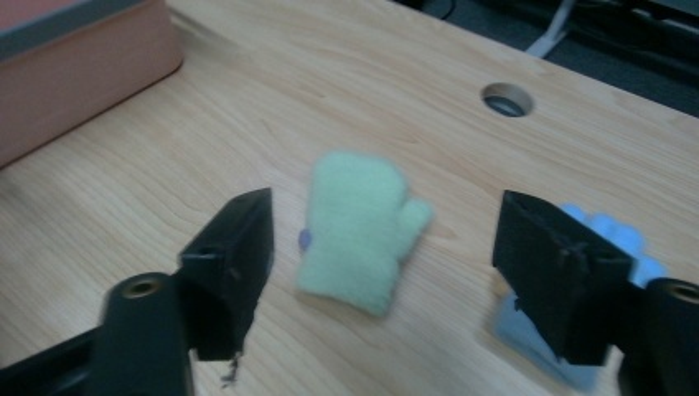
Looking at the pale green mitten at x=355, y=225, how wide is it? Write numbers in words.
Answer: Seven centimetres.
